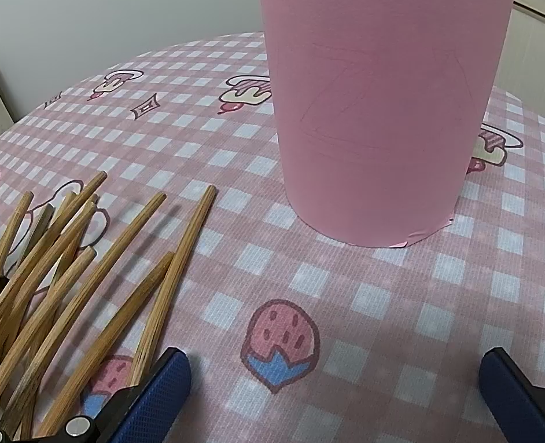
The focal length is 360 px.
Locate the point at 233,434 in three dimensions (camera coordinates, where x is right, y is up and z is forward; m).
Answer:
(-0.014, -0.064, 0.096)

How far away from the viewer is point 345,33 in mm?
76

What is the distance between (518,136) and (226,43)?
24.9cm

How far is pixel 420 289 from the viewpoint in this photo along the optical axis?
0.118m

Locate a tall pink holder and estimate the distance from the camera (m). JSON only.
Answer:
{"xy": [381, 89], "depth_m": 0.084}

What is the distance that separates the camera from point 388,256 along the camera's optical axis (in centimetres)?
13.0

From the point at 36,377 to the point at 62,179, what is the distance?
0.131m

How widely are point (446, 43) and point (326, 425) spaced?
0.110 metres

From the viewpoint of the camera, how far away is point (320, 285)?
0.126 metres

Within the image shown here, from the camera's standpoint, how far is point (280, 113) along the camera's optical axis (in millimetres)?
114

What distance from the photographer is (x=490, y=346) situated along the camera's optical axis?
9.9 centimetres

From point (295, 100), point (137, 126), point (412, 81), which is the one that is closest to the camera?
point (412, 81)

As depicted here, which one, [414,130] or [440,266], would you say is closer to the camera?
[414,130]

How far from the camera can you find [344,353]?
0.355ft

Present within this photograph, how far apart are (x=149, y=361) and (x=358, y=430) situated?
2.89 inches

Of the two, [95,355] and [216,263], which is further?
[216,263]

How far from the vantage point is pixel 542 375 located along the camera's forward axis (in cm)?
8.7

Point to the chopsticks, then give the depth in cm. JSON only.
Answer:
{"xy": [42, 314], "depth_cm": 11.2}

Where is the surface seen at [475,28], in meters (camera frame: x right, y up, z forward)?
(0.047, 0.050, 0.069)
